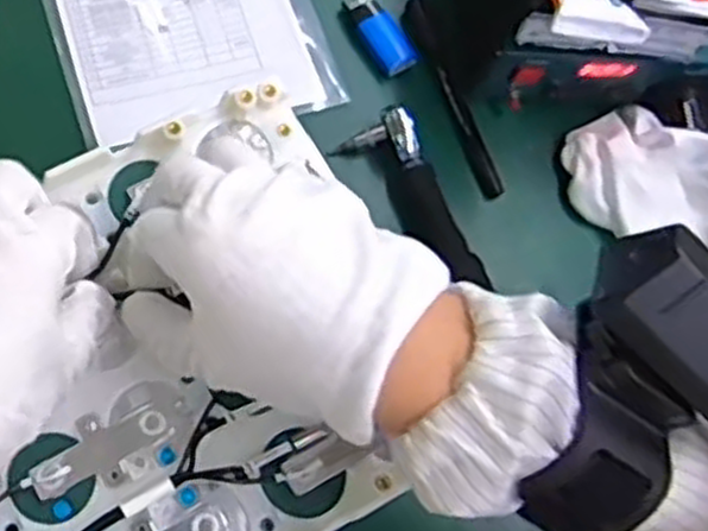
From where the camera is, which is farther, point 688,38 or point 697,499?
point 688,38

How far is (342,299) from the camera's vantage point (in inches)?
11.32

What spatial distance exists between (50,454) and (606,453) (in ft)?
0.62

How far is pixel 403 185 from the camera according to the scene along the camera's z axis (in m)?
0.55

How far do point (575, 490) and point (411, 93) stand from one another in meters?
0.33

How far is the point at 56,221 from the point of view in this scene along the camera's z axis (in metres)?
0.30

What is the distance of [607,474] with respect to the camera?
0.970ft

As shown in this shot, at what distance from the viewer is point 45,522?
32.3 cm

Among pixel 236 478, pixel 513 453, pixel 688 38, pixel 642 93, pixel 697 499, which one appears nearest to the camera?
pixel 513 453

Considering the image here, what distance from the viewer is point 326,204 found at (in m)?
0.32

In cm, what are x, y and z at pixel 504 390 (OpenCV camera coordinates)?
(4.0, 3.5, 27.9)

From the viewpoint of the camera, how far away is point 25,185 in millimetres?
313

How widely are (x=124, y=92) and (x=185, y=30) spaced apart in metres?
0.06

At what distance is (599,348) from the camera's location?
0.983 ft

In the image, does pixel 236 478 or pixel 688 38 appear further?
pixel 688 38

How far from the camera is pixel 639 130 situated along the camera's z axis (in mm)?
569

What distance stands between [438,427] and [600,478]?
51 millimetres

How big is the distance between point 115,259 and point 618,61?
32.0cm

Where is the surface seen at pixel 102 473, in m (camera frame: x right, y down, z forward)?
(-0.095, 0.078, 0.331)

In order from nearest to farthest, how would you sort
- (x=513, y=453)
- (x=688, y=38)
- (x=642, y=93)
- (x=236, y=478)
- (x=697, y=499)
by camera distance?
1. (x=513, y=453)
2. (x=697, y=499)
3. (x=236, y=478)
4. (x=688, y=38)
5. (x=642, y=93)

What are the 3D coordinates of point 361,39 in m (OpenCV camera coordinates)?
(0.001, -0.144, 0.580)

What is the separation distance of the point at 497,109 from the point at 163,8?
0.711 ft

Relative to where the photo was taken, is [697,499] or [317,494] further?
[317,494]
